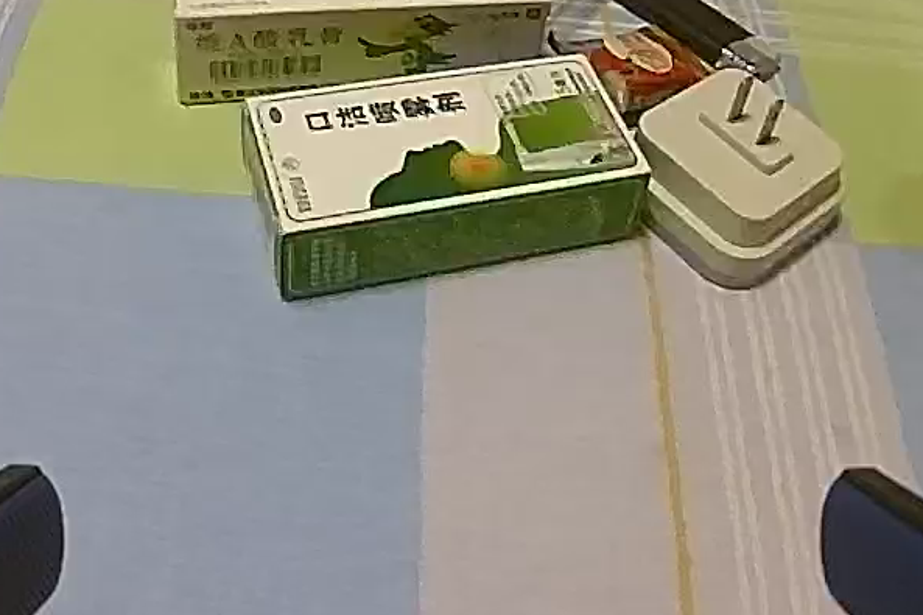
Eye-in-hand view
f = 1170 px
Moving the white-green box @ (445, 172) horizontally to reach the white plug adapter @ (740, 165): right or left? right
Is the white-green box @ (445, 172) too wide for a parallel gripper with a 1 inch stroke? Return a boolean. true
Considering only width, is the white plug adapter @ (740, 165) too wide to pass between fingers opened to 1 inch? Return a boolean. true
